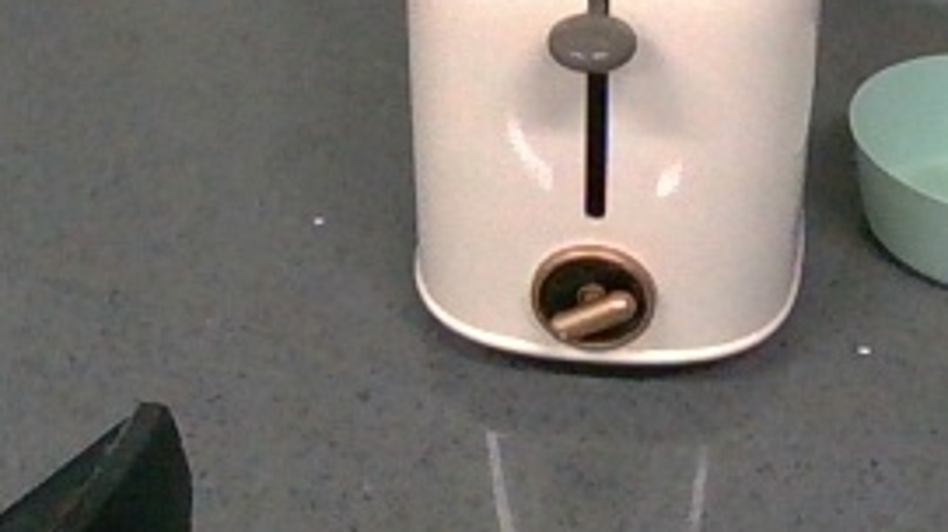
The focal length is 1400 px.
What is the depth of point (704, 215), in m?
0.420
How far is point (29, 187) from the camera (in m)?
0.564
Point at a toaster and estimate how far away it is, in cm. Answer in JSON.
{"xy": [613, 26], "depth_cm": 37.5}
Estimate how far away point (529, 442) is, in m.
0.444
